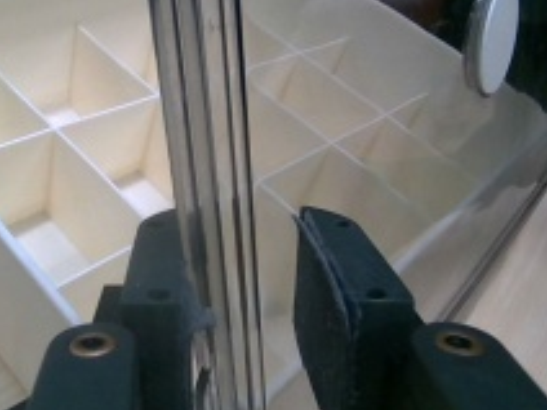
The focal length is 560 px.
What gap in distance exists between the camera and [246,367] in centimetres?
8.9

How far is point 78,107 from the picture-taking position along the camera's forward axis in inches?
11.29

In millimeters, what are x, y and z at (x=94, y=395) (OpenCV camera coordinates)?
(-20, 21, 59)

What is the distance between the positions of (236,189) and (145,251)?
2.0 centimetres

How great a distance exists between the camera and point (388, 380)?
3.16 inches

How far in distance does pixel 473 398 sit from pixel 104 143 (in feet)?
0.688

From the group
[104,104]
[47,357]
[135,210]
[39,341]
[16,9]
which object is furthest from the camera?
[104,104]

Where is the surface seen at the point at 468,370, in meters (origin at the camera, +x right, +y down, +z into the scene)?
(0.023, 0.020, 0.069)

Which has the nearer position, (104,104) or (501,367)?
(501,367)

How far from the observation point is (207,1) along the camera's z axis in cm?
7.2

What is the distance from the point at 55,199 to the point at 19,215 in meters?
0.017

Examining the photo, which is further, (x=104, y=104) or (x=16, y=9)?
(x=104, y=104)

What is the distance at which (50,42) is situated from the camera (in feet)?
0.857

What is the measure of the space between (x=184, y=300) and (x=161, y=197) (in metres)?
0.201

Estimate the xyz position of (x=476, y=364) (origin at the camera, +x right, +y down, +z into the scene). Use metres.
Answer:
(0.024, 0.019, 0.071)

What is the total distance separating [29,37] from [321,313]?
0.734ft

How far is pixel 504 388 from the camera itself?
66 millimetres

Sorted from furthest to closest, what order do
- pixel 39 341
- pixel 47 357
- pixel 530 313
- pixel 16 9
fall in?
pixel 530 313 → pixel 16 9 → pixel 39 341 → pixel 47 357

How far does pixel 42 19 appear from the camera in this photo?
0.251 m

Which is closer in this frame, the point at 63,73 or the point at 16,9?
the point at 16,9

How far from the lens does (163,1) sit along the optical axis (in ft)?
0.232

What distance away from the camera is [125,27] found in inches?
11.71

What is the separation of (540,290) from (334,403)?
0.301 m
